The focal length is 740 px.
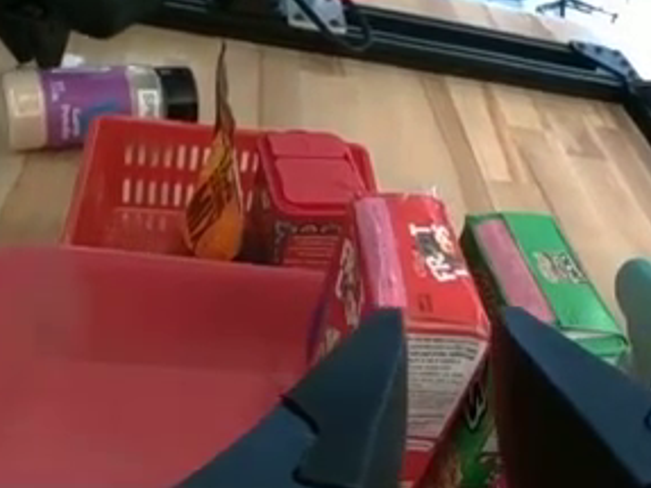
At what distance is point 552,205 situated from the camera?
529 mm

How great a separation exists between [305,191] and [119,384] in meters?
0.122

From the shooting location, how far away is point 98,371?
35.1 cm

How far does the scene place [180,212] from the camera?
431 millimetres

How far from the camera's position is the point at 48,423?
12.87 inches

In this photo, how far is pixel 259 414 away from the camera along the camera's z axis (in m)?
0.350

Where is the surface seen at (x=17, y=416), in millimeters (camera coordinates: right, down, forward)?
(-130, 73, 327)

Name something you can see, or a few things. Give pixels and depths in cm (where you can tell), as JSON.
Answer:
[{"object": "green box", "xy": [545, 284], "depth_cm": 26.3}, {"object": "red box", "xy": [409, 327]}, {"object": "brown packet", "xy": [214, 191], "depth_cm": 36.5}]

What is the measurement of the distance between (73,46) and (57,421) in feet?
1.054

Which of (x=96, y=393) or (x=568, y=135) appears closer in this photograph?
(x=96, y=393)

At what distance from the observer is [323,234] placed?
0.342 m

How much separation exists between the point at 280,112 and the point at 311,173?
0.661 feet

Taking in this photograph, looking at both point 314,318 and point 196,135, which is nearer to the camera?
point 314,318

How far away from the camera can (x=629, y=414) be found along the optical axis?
0.070m

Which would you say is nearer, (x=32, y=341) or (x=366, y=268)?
(x=366, y=268)

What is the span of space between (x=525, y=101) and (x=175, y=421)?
0.442m

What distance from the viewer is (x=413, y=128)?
0.567m

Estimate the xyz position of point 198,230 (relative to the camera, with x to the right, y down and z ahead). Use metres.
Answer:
(-0.061, -0.007, 0.368)
